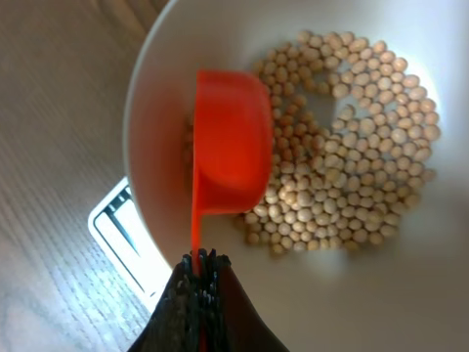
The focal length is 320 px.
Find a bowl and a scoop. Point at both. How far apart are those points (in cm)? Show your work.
Bowl: pixel (412, 296), depth: about 13.7 cm
Scoop: pixel (232, 106), depth: about 11.6 cm
Difference in the image plane: about 11.3 cm
Depth difference = 13.7 - 11.6 = 2.1 cm
Distance = sqrt(difference in the image plane^2 + depth difference^2) = sqrt(11.3^2 + 2.1^2) = 11.5 cm
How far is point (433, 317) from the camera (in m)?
0.125
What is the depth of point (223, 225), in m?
0.170
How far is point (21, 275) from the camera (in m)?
0.258
